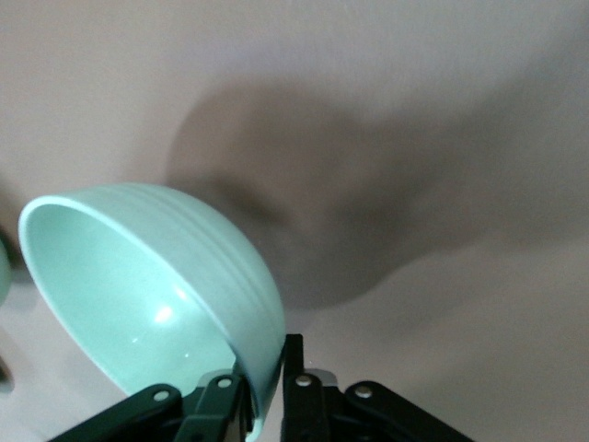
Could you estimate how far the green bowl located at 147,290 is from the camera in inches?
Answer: 7.6
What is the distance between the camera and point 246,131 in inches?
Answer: 7.1
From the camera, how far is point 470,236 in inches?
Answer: 6.5
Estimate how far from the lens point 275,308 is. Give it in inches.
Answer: 5.5
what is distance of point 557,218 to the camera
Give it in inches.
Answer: 5.9
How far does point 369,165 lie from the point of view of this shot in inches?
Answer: 6.6
